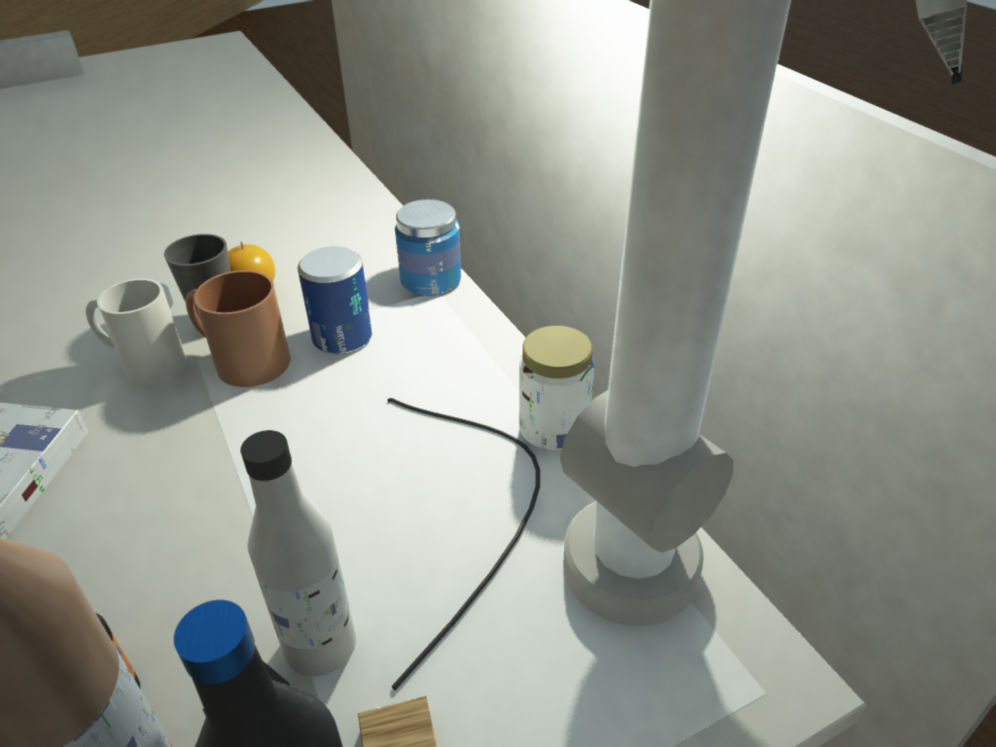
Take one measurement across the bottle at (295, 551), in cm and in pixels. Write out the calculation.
Physical size ≈ 5.8 cm
Endpoints: (253, 566), (334, 539)
Size in pixels = sqrt((334 - 253)^2 + (566 - 539)^2) = 85 px
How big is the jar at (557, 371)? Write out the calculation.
Physical size ≈ 12.6 cm
Endpoints: (557, 326), (557, 449)
Size in pixels = 449 - 326 = 123 px
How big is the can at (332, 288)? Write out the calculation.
Physical size ≈ 12.5 cm
Endpoints: (327, 247), (342, 353)
Size in pixels = sqrt((342 - 327)^2 + (353 - 247)^2) = 107 px
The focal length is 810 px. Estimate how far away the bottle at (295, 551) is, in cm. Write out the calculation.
Depth = focal length * physical size / size in pixels = 810 * 5.8 / 85 = 55.3 cm
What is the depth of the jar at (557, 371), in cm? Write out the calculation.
Depth = focal length * physical size / size in pixels = 810 * 12.6 / 123 = 83.0 cm
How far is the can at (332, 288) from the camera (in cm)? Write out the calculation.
Depth = focal length * physical size / size in pixels = 810 * 12.5 / 107 = 94.6 cm
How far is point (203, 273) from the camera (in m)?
0.94
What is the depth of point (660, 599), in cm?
65.9
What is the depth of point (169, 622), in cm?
69.0
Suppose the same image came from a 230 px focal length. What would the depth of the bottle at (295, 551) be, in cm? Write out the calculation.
Depth = focal length * physical size / size in pixels = 230 * 5.8 / 85 = 15.7 cm
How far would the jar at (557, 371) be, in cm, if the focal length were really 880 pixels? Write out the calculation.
Depth = focal length * physical size / size in pixels = 880 * 12.6 / 123 = 90.1 cm
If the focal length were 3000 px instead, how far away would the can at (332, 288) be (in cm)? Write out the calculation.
Depth = focal length * physical size / size in pixels = 3000 * 12.5 / 107 = 350.5 cm
